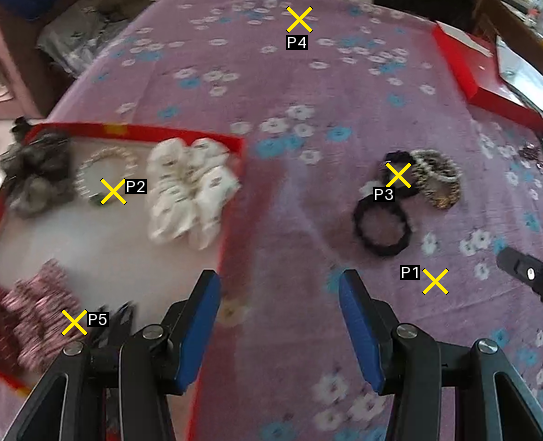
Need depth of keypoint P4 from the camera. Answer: 40.2 centimetres
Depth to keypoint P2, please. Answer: 22.8 centimetres
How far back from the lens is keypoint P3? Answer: 26.0 centimetres
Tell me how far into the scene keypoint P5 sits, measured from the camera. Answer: 16.4 centimetres
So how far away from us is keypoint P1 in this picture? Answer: 21.6 centimetres
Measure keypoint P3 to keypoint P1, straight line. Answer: 11.0 centimetres
